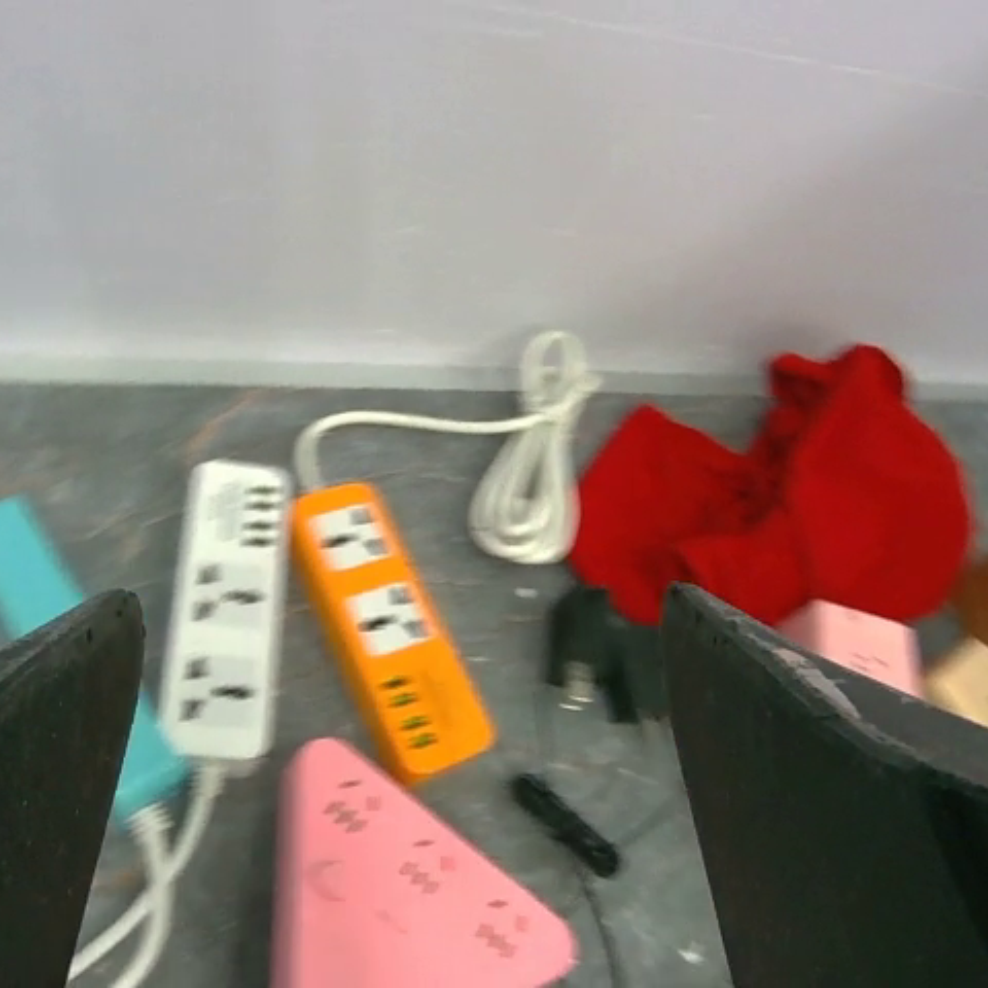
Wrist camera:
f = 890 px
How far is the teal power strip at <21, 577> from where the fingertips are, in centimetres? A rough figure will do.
Roughly 30 centimetres.
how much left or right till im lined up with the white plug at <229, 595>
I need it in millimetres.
My estimate is 85 millimetres to the left.
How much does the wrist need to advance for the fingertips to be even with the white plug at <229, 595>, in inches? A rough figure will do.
The white plug at <229, 595>: 6 inches.
